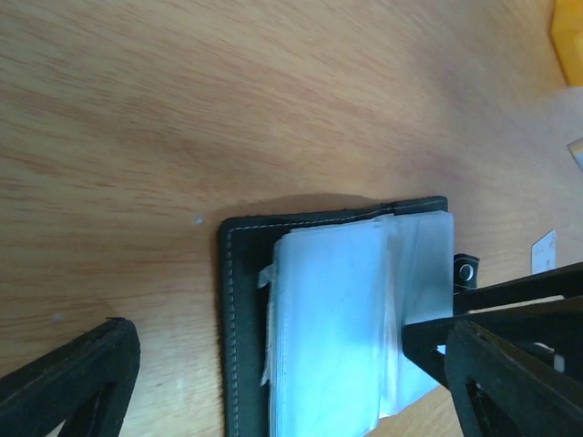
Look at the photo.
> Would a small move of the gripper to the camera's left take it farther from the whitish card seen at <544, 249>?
yes
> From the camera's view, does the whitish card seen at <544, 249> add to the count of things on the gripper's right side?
yes
